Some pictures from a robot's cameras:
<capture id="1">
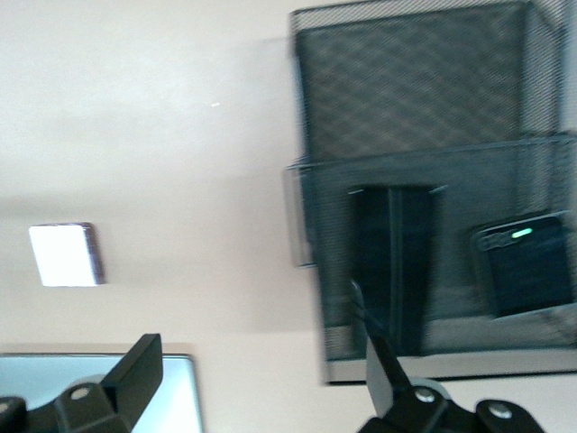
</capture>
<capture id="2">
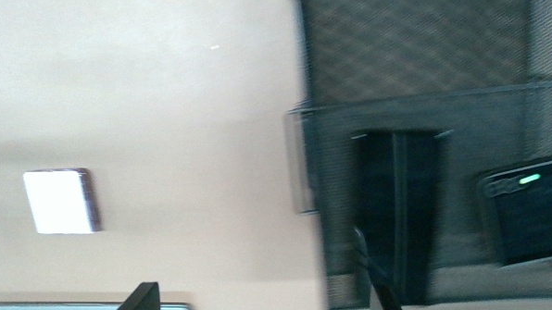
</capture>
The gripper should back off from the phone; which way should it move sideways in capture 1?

Left.

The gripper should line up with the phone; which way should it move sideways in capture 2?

Right.

